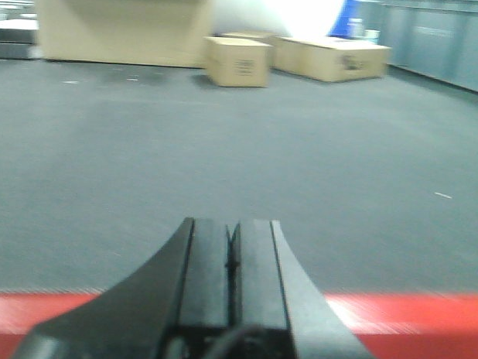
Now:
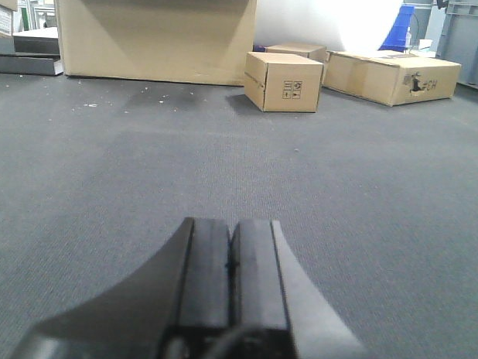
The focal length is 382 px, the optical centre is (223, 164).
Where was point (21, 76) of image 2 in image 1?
[2, 60]
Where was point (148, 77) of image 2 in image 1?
[119, 61]
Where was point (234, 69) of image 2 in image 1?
[196, 52]
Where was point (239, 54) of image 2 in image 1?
[199, 39]
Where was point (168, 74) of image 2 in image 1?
[137, 58]
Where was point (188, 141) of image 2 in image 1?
[157, 108]
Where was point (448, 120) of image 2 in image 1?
[374, 92]
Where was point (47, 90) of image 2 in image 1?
[28, 71]
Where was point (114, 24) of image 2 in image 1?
[86, 12]
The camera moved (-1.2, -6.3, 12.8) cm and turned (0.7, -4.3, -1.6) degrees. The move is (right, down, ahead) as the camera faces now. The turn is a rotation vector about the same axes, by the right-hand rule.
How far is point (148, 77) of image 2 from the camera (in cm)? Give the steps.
In image 1: (119, 61)
Lens distortion: small
With the camera's turn undone = (119, 61) rotated by (-0.7, 4.3, 1.6) degrees = (152, 65)
Parallax in y = 65 - 77 = -12 px
Pixels from centre = 65 - 164 = -99 px
Depth = (focal length * move down - pixels from centre * move ahead) / parallax = (382 * (-6.3) - (-99) * 12.8) / (-12) = (-2406.6 - (-1267.2)) / (-12) = -1139.4 / (-12) = 95.0 cm
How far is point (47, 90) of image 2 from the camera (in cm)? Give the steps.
In image 1: (28, 71)
Lens distortion: small
With the camera's turn undone = (28, 71) rotated by (-0.7, 4.3, 1.6) degrees = (66, 74)
Parallax in x = 66 - 47 = 19 px
Pixels from centre = 66 - 223 = -157 px
Depth = (focal length * move right - pixels from centre * move ahead) / parallax = (382 * (-1.2) - (-157) * 12.8) / 19 = (-458.4 - (-2009.6)) / 19 = 1551.2 / 19 = 81.6 cm
